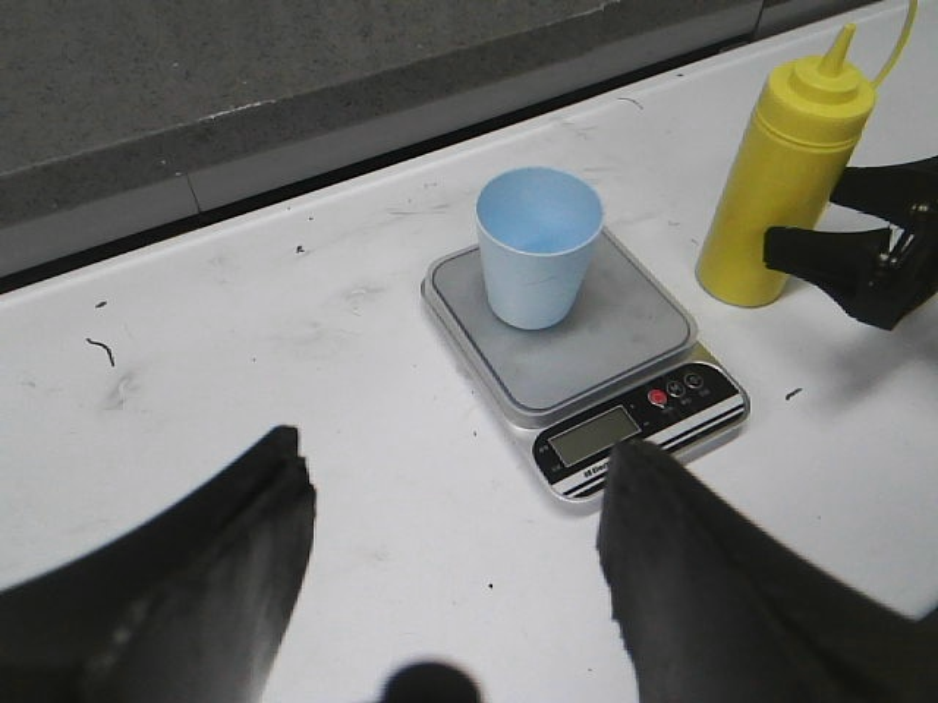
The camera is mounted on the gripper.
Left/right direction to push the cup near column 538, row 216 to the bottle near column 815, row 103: right.
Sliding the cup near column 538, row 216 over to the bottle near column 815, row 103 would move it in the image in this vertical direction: up.
